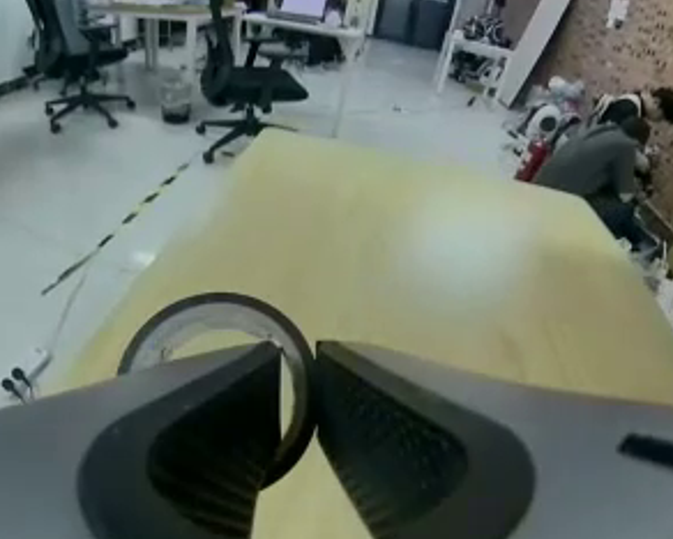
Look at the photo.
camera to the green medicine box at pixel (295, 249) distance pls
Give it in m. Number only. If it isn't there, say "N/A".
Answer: N/A
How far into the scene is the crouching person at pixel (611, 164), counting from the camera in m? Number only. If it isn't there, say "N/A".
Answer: 1.54
